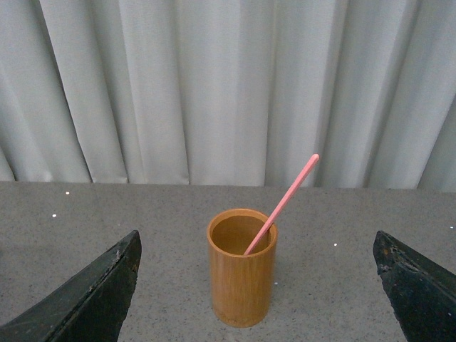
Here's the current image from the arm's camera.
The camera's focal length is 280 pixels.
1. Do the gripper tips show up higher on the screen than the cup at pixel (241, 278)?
yes
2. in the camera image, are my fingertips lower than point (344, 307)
no
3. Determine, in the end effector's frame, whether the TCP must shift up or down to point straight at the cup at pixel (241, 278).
down
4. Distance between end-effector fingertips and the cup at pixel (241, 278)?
22.9 centimeters
